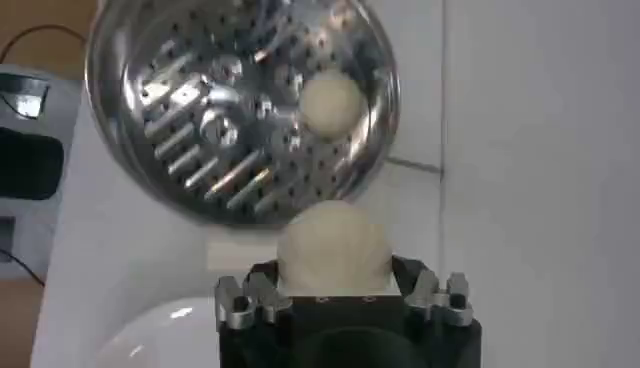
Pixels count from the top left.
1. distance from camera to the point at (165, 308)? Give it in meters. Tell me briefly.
Estimated at 0.437 m.
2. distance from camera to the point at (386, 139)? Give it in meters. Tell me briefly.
Estimated at 0.344 m.
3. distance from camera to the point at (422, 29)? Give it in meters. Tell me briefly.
Estimated at 0.623 m.
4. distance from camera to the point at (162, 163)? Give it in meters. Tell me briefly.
Estimated at 0.348 m.
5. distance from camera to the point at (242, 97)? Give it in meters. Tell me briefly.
Estimated at 0.380 m.
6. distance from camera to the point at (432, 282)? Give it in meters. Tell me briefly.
Estimated at 0.154 m.
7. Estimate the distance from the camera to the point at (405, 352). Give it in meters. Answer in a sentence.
It's about 0.106 m away.
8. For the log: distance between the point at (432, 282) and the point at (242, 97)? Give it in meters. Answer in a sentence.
That's roughly 0.308 m.
